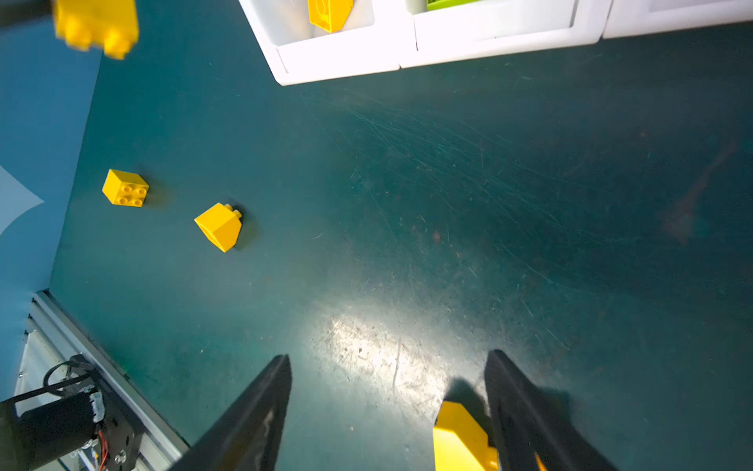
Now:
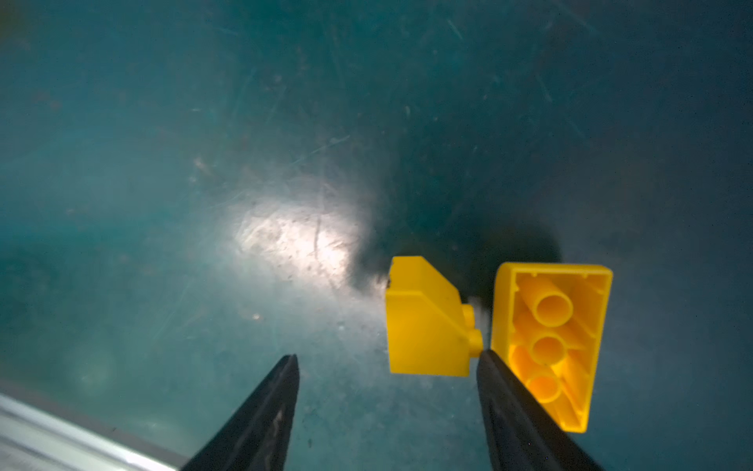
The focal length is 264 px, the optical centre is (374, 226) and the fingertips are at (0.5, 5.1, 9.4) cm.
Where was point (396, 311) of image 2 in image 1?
[439, 443]
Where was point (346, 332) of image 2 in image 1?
[410, 454]
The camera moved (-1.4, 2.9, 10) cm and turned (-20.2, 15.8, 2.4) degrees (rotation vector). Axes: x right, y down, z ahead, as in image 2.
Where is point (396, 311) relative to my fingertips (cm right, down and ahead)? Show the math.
Match in image 1: (439, 443)
Lens distortion: small
Corrected for the turn = (439, 443) rotated by (20.2, -15.8, -2.4) degrees = (365, 313)
Disparity in x = 365 - 396 = -31 px
Pixels from centre = 365 - 374 = -9 px
Depth = (focal length * move right - pixels from centre * move ahead) / disparity = (264 * (-1.4) - (-9) * 10) / (-31) = (-369.6 - (-90)) / (-31) = -279.6 / (-31) = 9.0 cm
Right of the camera ≈ 0.7 cm
Down from the camera ≈ 2.7 cm
From the fingertips = (right, down, depth) - fingertips = (0.7, 2.7, 9.0) - (0.5, 5.1, 9.4) = (0.2, -2.4, -0.4) cm
If I closed now, would that point be between the fingertips? no
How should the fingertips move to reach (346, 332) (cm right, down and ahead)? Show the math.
Match in image 1: (410, 454)
Lens distortion: small
Corrected for the turn = (410, 454) rotated by (20.2, -15.8, -2.4) degrees = (342, 325)
Disparity in y = 325 - 332 = -7 px, too small to triangulate
Depth by eye ≈ 13.7 cm
Right of the camera ≈ -1.5 cm
Down from the camera ≈ 5.1 cm
From the fingertips = (right, down, depth) - fingertips = (-1.5, 5.1, 13.7) - (0.5, 5.1, 9.4) = (-2.0, 0.0, 4.3) cm
If I closed now, would that point be between the fingertips? no
